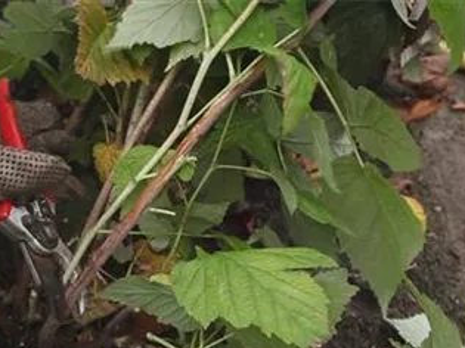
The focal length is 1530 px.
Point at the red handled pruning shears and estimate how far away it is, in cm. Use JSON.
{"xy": [31, 220], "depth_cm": 126.9}
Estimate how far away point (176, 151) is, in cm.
116.3
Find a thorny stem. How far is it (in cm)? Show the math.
Pixel: (127, 145)
Opposite edges: (81, 238), (176, 67)
Apparent size = sqrt((176 - 81)^2 + (238 - 67)^2) = 196 px
True size ≈ 16.1 cm
Depth = focal length * true size / apparent size = 1530 * 16.1 / 196 = 125.7 cm
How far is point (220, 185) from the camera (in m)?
1.319
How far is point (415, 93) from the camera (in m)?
1.634
